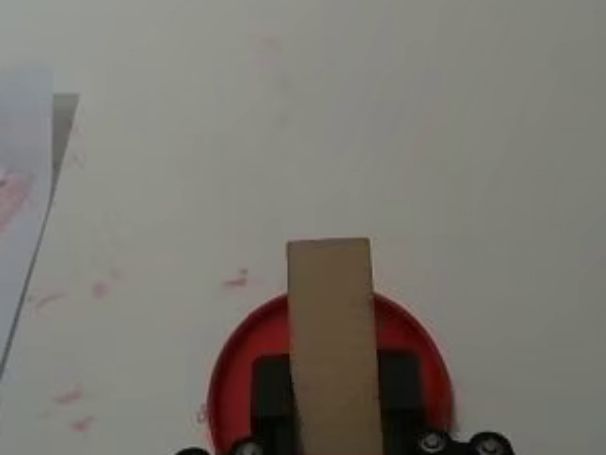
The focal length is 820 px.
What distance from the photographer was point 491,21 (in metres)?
0.283

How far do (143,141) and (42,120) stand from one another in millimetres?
38

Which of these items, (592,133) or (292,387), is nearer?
(292,387)

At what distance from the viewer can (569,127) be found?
10.35 inches

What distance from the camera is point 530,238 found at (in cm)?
24.9

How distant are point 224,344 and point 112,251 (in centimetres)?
4.8

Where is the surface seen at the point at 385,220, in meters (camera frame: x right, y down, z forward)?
(0.026, -0.002, 0.256)

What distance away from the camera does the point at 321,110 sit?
273mm

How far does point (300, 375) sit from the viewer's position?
0.555 ft

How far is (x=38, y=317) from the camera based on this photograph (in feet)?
0.833

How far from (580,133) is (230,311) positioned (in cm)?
12.6

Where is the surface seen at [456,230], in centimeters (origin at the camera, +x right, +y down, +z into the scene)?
(4.7, 0.1, 25.2)

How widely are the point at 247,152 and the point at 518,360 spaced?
0.354 feet

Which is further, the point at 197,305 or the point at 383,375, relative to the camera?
the point at 197,305

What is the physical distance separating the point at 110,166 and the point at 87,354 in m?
0.063

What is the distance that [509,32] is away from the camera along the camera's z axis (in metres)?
0.281

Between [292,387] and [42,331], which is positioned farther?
[42,331]

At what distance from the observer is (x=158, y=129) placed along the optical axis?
27.6cm

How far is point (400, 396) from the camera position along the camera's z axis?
0.162 meters

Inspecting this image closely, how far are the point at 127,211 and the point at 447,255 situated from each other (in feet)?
0.338

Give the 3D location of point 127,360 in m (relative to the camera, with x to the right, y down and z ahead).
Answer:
(-0.052, 0.039, 0.246)
